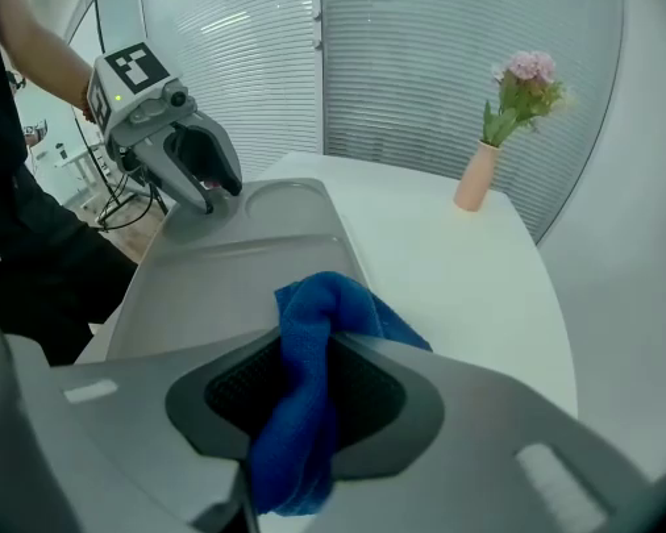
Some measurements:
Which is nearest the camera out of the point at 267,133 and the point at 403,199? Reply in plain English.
The nearer one is the point at 403,199.

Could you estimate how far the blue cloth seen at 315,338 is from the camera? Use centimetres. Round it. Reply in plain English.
Estimated at 11 centimeters.

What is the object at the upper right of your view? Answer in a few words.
A vase of flowers

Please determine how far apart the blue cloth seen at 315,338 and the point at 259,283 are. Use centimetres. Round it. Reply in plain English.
Somewhere around 7 centimeters.

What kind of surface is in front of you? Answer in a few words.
A white tabletop

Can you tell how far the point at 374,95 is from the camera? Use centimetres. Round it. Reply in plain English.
55 centimeters.

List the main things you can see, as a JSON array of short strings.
["blue cloth", "grey tray", "white table", "vase with flowers", "gripper with a black-and-white marker", "person in dark clothes", "window blinds"]

